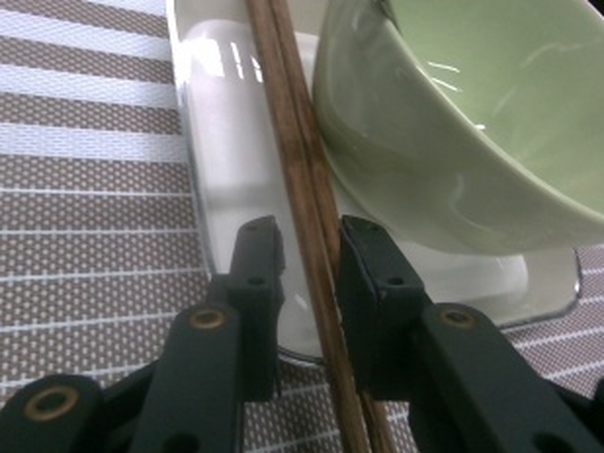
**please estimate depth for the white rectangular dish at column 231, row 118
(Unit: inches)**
~6.0 inches

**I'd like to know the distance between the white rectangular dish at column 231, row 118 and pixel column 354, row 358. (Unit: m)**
~0.101 metres

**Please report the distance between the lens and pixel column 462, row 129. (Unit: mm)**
~93 millimetres

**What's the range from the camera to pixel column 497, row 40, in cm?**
~17.3 centimetres

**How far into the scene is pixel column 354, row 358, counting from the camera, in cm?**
~8.4 centimetres

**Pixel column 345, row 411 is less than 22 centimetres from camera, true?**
yes

